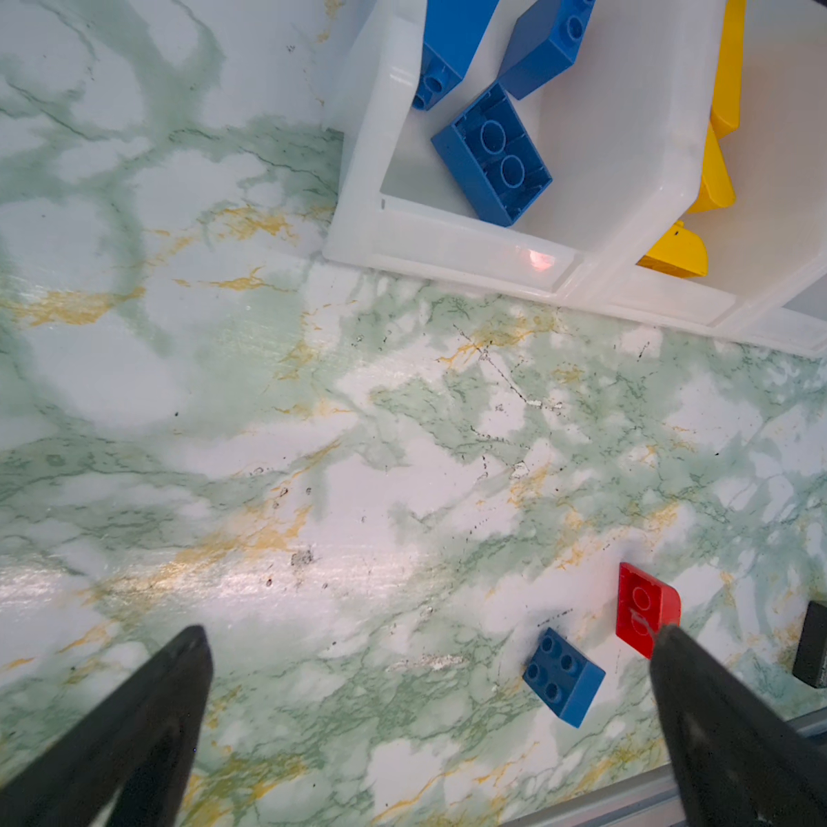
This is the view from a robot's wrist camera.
Quick one: in the image, is the small red two-stud plastic brick at pixel (650,601) right of the blue lego at pixel (484,145) or left of it?

Right.

Is the blue lego at pixel (484,145) too wide to fit in the gripper, which opens to 7 centimetres? True or false?

False.

Tell me whether the small red two-stud plastic brick at pixel (650,601) needs to go down or up in the image to reach the blue lego at pixel (484,145).

Up.

Tell me whether the small red two-stud plastic brick at pixel (650,601) needs to go down or up in the image to reach the blue brick at pixel (539,29).

Up.

In which horizontal direction must the blue brick at pixel (539,29) be translated to be centred in the frame?

Left.

